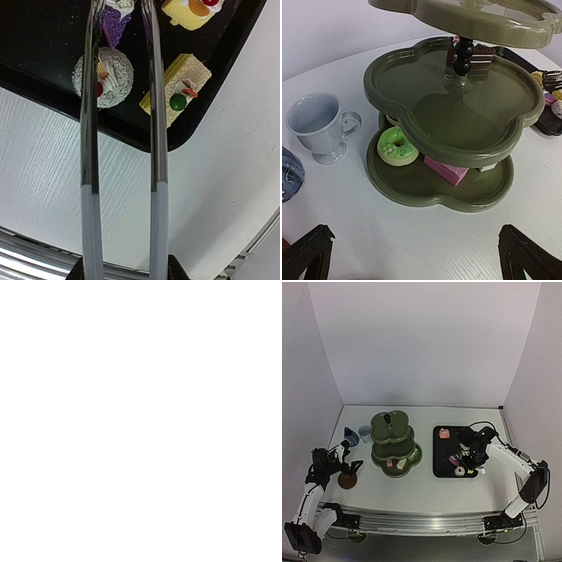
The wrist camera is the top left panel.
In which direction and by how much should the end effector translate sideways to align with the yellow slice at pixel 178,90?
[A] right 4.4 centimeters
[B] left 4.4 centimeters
A
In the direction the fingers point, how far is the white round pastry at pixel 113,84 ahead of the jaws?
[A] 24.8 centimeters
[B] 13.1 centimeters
B
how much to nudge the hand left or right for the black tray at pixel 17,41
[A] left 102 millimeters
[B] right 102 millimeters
A
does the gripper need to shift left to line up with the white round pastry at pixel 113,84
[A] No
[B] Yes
B
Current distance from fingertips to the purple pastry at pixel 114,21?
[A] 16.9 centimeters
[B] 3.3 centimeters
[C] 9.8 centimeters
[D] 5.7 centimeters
A
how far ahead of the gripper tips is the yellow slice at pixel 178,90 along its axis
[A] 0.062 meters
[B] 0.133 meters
B
